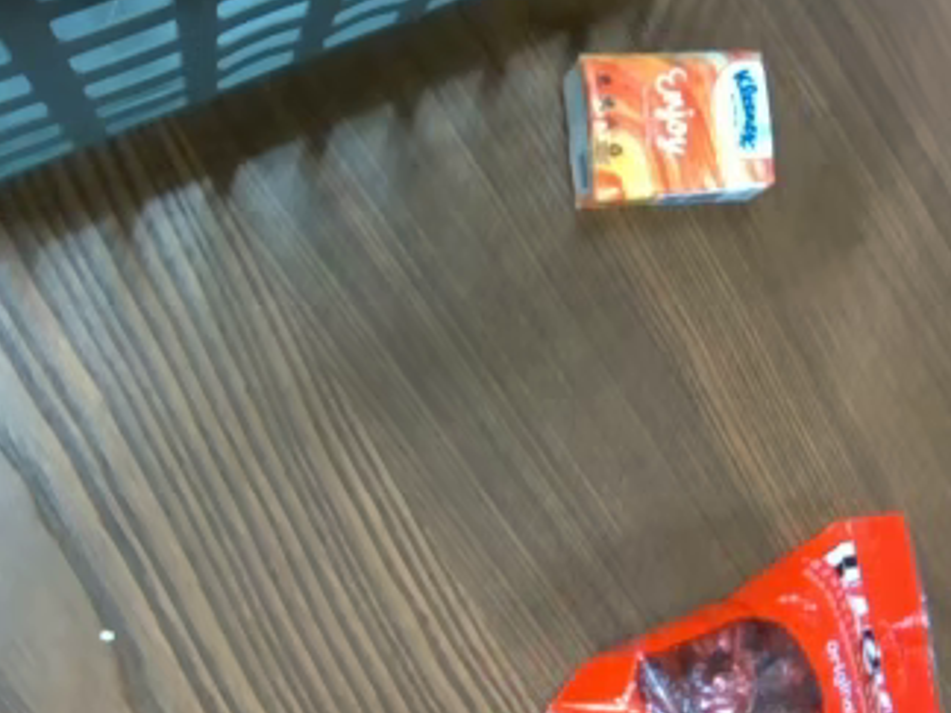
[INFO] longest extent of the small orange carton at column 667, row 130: 0.08 metres
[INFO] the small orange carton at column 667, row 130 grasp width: 0.05 metres
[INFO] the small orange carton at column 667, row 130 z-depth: 0.35 metres
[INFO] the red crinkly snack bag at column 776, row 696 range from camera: 0.34 metres
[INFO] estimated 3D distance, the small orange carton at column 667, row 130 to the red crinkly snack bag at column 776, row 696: 0.21 metres
